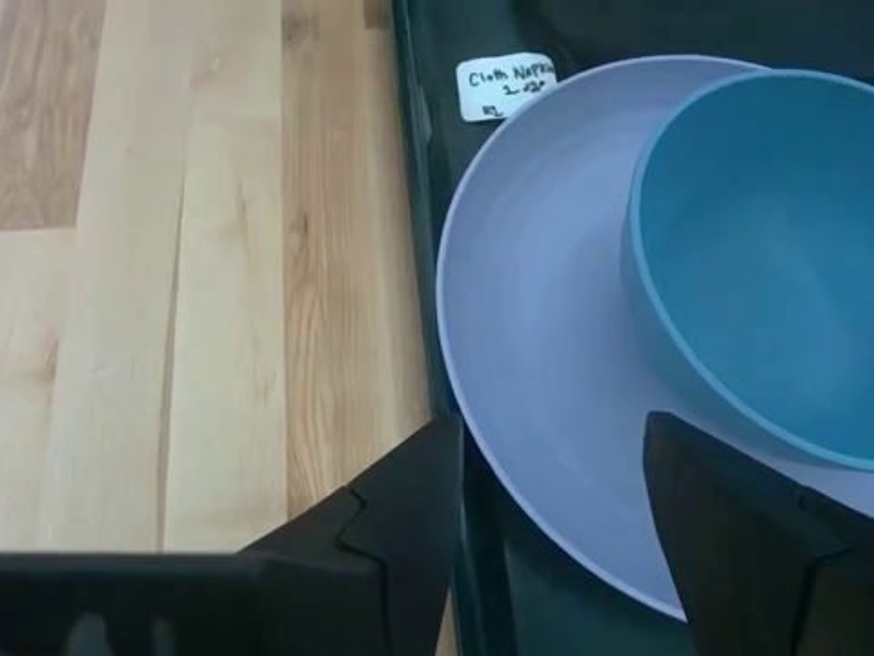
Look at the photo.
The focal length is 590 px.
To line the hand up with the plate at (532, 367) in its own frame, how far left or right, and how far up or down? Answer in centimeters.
Shift 0.3 cm to the right and 4.3 cm down.
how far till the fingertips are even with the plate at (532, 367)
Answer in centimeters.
12.7 cm in the pointing direction.
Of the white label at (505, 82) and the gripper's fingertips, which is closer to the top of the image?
The white label at (505, 82) is closer to the top edge than the gripper's fingertips.
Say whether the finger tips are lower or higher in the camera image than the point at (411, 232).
The finger tips are lower in the camera image.
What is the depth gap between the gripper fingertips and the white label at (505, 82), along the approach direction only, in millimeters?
I'd say 235 mm.
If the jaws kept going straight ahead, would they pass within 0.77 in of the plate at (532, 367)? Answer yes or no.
no
